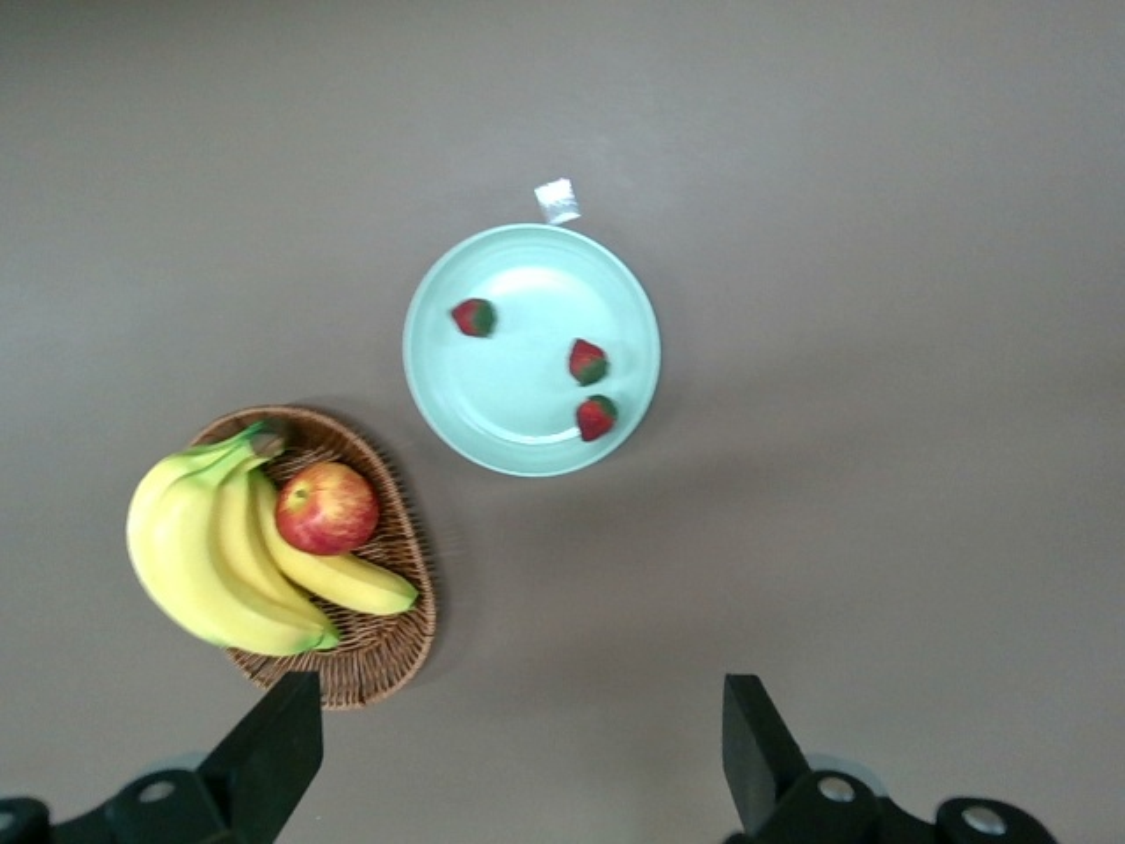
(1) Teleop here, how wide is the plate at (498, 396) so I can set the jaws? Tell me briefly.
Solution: The plate at (498, 396) is roughly 20.2 cm across.
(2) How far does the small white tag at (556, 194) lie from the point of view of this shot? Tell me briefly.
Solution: From the lens, the small white tag at (556, 194) is about 52.4 cm away.
